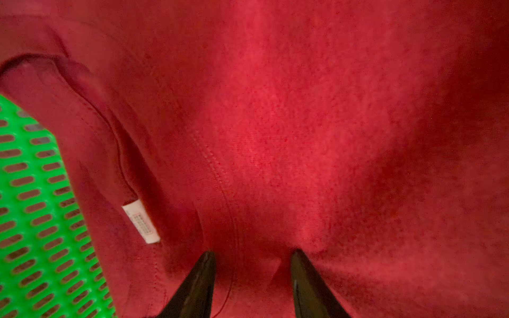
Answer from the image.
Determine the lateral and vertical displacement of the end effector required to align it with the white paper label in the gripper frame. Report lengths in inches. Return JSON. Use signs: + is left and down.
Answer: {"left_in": 2.8, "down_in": -0.6}
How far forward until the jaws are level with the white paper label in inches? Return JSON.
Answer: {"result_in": 0.8}
